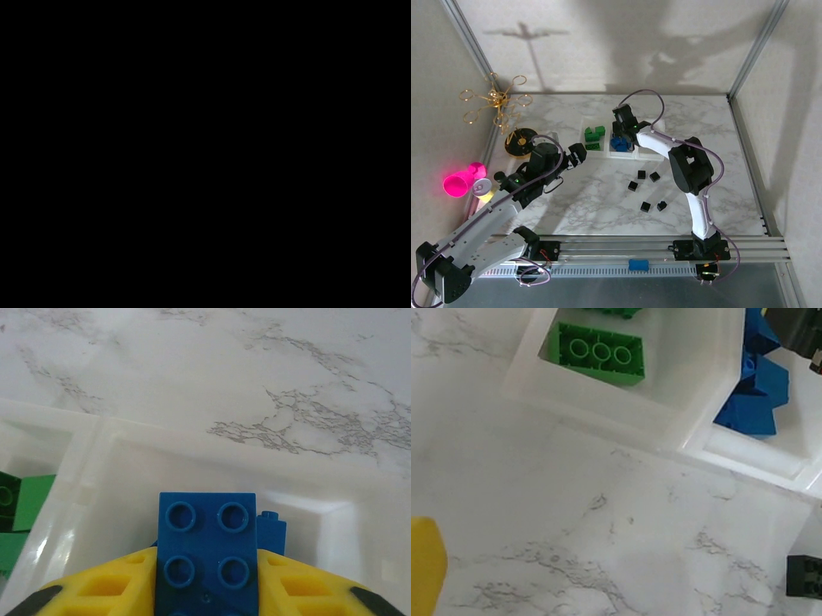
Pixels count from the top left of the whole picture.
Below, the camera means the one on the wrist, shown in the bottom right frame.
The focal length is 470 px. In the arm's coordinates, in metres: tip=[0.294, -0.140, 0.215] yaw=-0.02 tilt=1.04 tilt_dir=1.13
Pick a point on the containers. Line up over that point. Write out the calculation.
Containers: pixel (605, 404)
Going straight down, the gripper lands at: (465, 569)
Gap right in the image ≈ 0.056 m
Gap up in the image ≈ 0.097 m
Image right, in the arm's axes = (cos(yaw), sin(yaw)) = (cos(-0.02), sin(-0.02)) = (1.000, -0.020)
Image up, in the arm's axes = (-sin(yaw), cos(yaw)) = (0.020, 1.000)
Move = gap right × image right + gap up × image up = 0.056 × (1.000, -0.020) + 0.097 × (0.020, 1.000) = (0.058, 0.096) m
New position = tip + move = (0.294, -0.140) + (0.058, 0.096) = (0.352, -0.044) m
Distance to move = √(0.058² + 0.096²) = 0.112 m
Lined up to begin with (within 0.02 m)? 0.112 ≥ 0.02, so no
